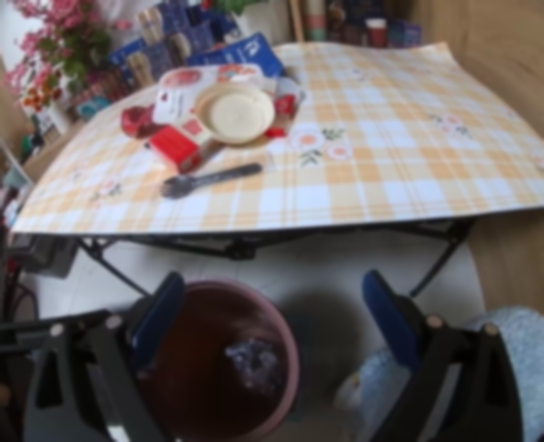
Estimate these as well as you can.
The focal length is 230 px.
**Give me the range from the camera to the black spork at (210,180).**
Approximately 21.5 centimeters.

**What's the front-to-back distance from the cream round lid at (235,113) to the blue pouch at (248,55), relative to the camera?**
The blue pouch at (248,55) is farther by 7.2 centimeters.

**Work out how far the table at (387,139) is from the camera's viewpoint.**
Estimated at 21.0 centimeters.

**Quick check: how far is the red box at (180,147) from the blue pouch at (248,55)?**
Around 23.2 centimeters, point to point.

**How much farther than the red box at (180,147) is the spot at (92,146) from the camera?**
16.6 centimeters, approximately.

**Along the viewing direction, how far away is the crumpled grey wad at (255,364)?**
Roughly 41.0 centimeters.

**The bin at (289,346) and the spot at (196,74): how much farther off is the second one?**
Looks like 3.8 centimeters.

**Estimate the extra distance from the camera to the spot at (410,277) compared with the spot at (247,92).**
Depth difference is 32.9 centimeters.

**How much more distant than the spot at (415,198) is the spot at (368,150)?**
4.3 centimeters behind.

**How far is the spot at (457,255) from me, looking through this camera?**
The camera is 57.1 centimeters from the spot at (457,255).

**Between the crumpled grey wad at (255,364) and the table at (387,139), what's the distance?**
Close to 45.7 centimeters.

